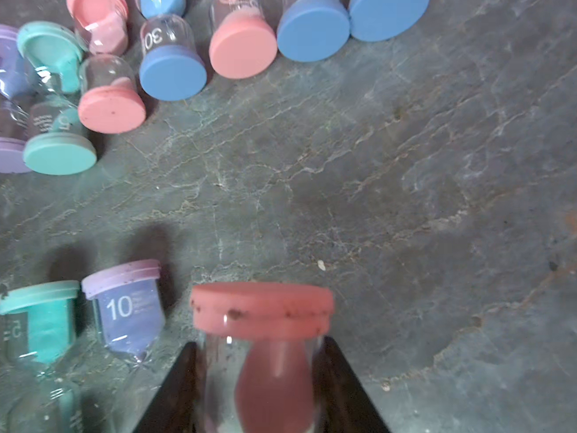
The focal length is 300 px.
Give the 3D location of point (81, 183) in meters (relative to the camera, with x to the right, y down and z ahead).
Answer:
(-0.160, -0.024, 0.209)

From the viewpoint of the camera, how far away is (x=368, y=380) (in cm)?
17.2

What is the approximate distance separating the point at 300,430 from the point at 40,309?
0.177 meters

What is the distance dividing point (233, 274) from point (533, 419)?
0.159 meters

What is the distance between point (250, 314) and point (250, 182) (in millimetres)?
127

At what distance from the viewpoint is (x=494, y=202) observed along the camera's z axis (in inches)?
6.91

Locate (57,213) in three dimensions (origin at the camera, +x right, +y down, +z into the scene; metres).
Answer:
(-0.178, -0.002, 0.208)

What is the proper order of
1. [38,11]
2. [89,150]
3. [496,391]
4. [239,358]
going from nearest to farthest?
1. [239,358]
2. [496,391]
3. [89,150]
4. [38,11]

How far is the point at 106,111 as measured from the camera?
18.0 cm

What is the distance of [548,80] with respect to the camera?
0.592 ft

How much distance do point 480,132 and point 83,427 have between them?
0.292 metres

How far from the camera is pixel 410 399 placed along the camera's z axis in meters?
0.169

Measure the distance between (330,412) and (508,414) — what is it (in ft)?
0.412

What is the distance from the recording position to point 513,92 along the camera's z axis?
18.2 cm

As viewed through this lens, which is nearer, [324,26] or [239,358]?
[239,358]

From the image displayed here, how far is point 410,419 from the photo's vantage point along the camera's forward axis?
0.550 ft

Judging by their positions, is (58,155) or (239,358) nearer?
(239,358)

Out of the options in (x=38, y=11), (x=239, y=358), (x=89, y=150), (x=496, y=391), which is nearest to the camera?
(x=239, y=358)

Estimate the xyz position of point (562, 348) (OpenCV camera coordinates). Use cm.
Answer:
(12.8, 5.7, 16.5)

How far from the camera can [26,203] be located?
212mm

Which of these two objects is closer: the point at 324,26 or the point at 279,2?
the point at 324,26

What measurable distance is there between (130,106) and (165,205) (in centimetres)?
6.7

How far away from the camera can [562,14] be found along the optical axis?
0.184 meters
